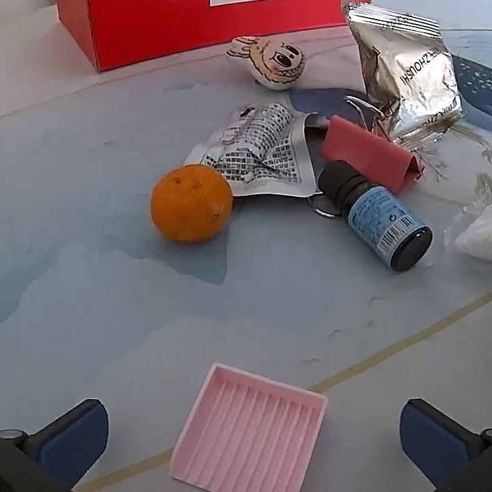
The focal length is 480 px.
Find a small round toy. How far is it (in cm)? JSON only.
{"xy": [277, 60], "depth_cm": 29.7}
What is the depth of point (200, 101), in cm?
30.3
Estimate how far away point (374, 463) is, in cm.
15.0
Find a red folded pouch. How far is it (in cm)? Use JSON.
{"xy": [369, 155], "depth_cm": 23.1}
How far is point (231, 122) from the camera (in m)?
0.28
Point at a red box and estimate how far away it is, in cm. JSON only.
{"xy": [223, 6], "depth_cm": 34.3}
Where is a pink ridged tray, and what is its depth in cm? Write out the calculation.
Pixel: (252, 439)
Edges: (187, 417), (310, 458)
Size in pixels = √((310 - 187)² + (458 - 417)²) = 130 px
True size ≈ 4.3 cm
Depth = focal length × true size / size in pixels = 480 × 4.3 / 130 = 15.9 cm
